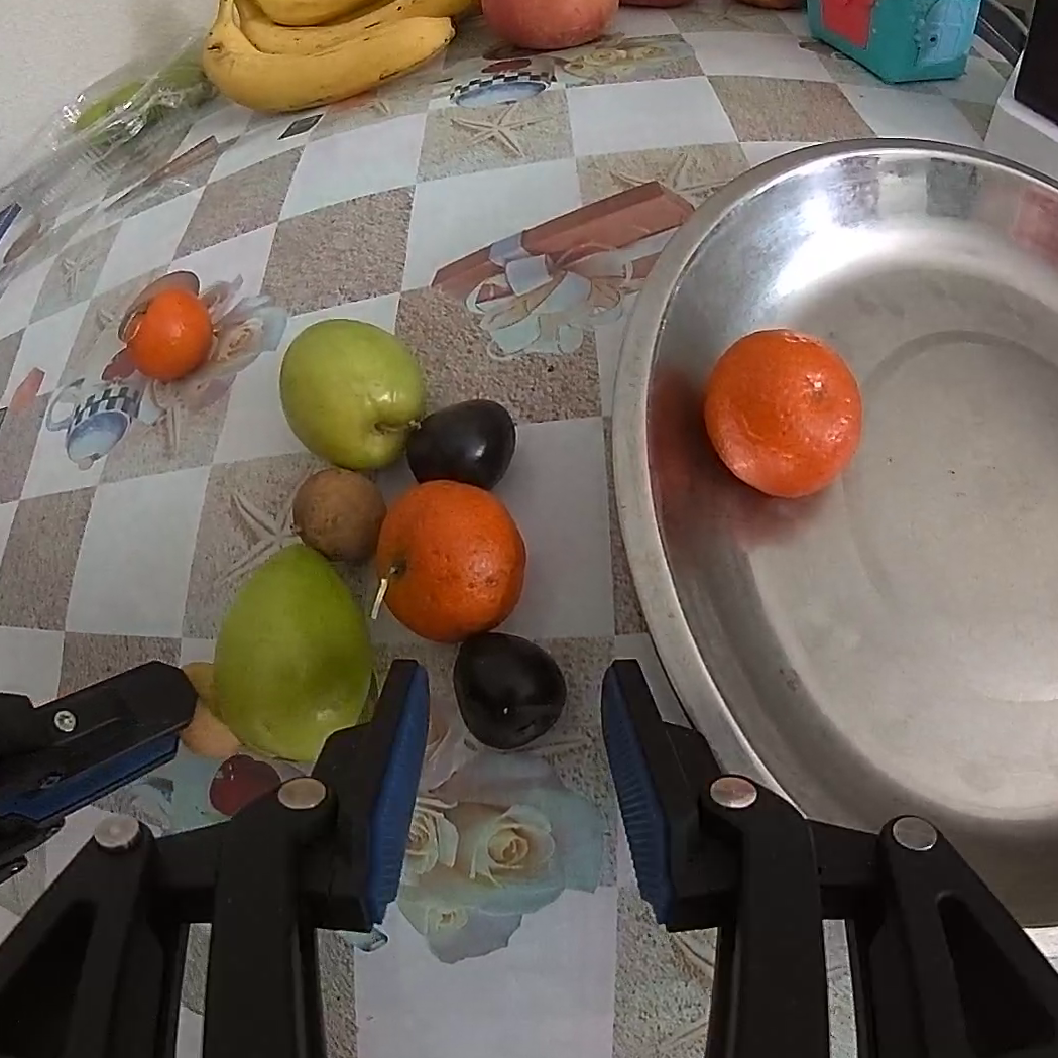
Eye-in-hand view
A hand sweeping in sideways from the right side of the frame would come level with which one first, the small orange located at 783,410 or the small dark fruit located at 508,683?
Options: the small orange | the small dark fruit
the small orange

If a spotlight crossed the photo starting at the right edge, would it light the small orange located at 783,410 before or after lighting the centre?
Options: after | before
before

